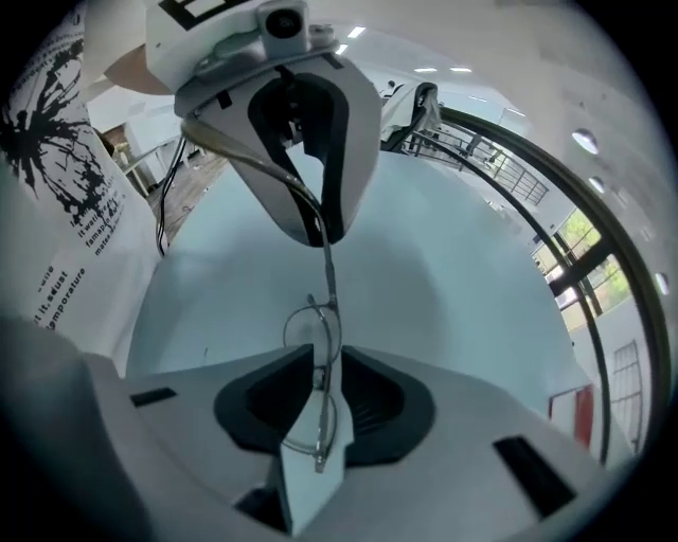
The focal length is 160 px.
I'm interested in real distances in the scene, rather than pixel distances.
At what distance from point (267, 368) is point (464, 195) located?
619 mm

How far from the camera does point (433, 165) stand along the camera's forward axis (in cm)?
51.7

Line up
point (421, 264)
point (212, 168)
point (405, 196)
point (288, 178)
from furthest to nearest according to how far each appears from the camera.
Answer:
point (212, 168) > point (405, 196) > point (421, 264) > point (288, 178)

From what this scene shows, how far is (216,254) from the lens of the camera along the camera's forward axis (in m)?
0.199

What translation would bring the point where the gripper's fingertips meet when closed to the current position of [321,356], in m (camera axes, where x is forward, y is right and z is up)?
(0.033, -0.003, -0.029)

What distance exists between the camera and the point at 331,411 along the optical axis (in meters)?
0.111

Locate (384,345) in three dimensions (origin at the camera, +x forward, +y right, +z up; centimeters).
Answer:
(14.9, 5.3, -7.7)

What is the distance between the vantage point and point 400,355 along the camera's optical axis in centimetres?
14.4

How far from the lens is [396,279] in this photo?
0.195m

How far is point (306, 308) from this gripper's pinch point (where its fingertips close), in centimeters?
6.4

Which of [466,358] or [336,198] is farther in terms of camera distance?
[466,358]

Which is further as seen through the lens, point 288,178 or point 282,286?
point 282,286

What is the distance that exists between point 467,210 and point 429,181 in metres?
0.145

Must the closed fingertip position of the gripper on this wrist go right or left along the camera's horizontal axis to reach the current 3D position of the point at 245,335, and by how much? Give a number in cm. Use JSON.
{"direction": "left", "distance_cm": 8.1}

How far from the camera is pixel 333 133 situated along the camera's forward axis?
6.7 centimetres

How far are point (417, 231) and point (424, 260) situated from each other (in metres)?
0.068

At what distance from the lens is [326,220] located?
7.7 cm

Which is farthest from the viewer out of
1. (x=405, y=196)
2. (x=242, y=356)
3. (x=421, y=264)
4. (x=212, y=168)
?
(x=212, y=168)

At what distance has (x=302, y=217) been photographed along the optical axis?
72 millimetres

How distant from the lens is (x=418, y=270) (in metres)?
0.207

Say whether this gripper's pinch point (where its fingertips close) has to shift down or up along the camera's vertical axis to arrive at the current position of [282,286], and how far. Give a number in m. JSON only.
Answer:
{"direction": "up", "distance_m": 0.034}

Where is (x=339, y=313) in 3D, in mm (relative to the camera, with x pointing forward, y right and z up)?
(166, 8, -47)

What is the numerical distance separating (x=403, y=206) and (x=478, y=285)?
20.1 centimetres

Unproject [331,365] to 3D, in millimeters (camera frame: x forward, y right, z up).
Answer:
(135, -1, -89)

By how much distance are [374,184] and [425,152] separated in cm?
398.5

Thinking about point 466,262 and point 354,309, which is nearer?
point 354,309
